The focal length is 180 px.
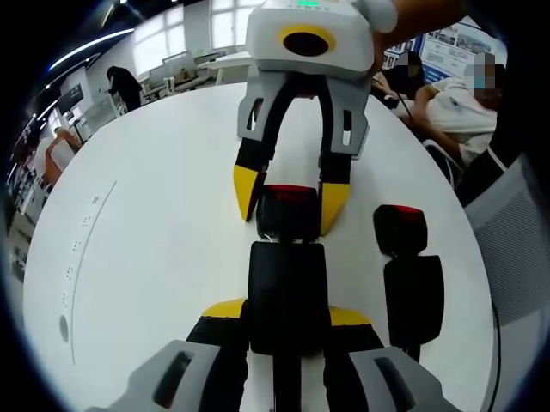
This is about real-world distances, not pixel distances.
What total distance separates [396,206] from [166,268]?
218 millimetres

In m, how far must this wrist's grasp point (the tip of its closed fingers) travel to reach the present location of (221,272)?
0.060

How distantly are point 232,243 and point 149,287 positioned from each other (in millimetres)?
91

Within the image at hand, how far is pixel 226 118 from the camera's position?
287mm

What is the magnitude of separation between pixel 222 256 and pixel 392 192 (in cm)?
20.2

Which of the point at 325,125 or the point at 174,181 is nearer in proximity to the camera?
the point at 325,125

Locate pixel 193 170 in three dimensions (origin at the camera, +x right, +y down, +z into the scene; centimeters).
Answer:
(-11.2, -6.5, 20.4)

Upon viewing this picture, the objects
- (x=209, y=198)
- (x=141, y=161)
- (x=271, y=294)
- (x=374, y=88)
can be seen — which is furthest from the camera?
(x=374, y=88)

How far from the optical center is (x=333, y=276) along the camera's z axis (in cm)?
13.9

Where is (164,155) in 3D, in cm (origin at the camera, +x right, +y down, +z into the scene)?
(-18.3, -10.3, 22.6)

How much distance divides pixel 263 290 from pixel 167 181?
0.186 meters

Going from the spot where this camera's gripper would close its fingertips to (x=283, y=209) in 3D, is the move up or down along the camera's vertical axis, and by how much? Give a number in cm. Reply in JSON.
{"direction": "up", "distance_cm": 6.9}

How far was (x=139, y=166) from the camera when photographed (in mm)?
216

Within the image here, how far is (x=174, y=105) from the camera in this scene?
0.368m

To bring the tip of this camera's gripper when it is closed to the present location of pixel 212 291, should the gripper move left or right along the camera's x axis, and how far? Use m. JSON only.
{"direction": "left", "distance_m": 0.058}

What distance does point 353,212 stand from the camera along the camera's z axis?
17.5cm

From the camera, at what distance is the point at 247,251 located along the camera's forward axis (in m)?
0.149

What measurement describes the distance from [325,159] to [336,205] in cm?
3.7

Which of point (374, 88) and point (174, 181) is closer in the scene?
point (174, 181)

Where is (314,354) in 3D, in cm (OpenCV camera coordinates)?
(2.2, 9.5, 10.4)

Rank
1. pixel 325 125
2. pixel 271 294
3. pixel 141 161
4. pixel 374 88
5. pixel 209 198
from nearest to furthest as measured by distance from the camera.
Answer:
pixel 271 294
pixel 325 125
pixel 209 198
pixel 141 161
pixel 374 88

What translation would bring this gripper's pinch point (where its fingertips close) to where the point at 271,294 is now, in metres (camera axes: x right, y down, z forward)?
(-0.011, -0.015, -0.012)

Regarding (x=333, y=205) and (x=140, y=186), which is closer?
(x=333, y=205)

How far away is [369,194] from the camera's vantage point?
0.190 m

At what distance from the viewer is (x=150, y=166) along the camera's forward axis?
0.212 metres

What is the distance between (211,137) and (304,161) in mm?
152

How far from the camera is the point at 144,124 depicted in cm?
31.6
